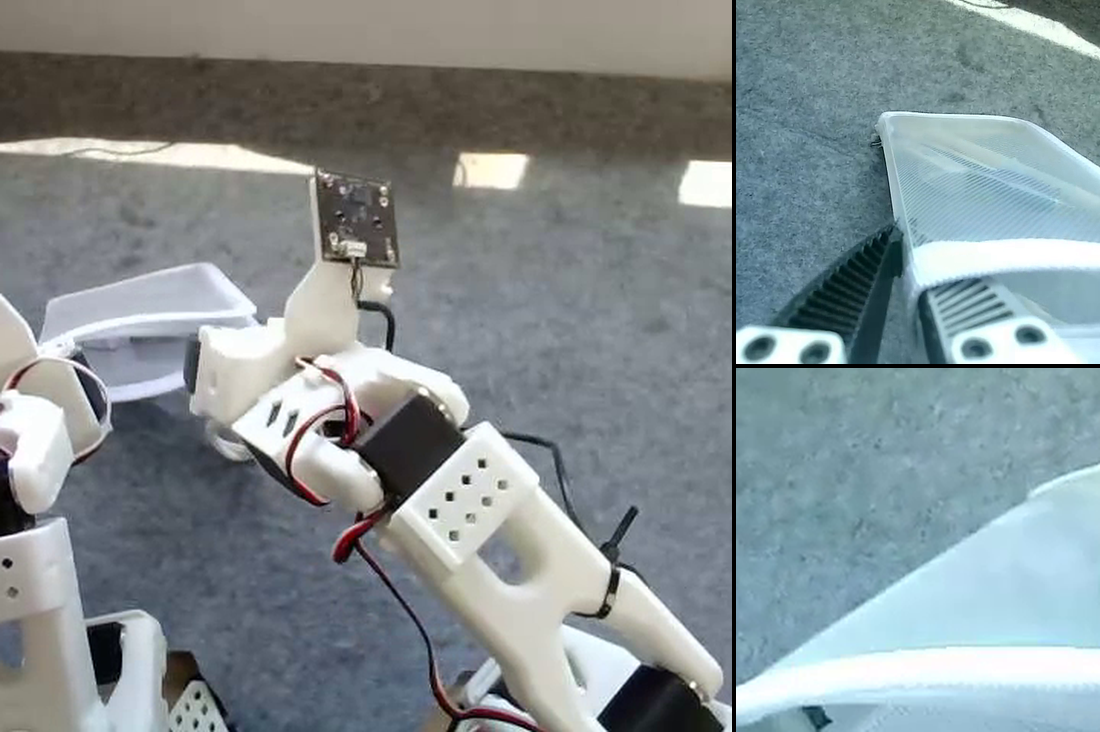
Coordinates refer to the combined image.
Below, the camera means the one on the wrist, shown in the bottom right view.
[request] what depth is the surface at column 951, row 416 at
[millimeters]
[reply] I'd say 386 millimeters.
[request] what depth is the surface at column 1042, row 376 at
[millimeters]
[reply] I'd say 357 millimeters.
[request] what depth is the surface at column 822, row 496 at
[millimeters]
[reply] I'd say 426 millimeters.
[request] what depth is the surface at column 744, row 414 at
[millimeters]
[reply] I'd say 488 millimeters.
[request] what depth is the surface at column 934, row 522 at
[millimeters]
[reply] I'd say 373 millimeters.
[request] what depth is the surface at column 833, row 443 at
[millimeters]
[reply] I'd say 433 millimeters.
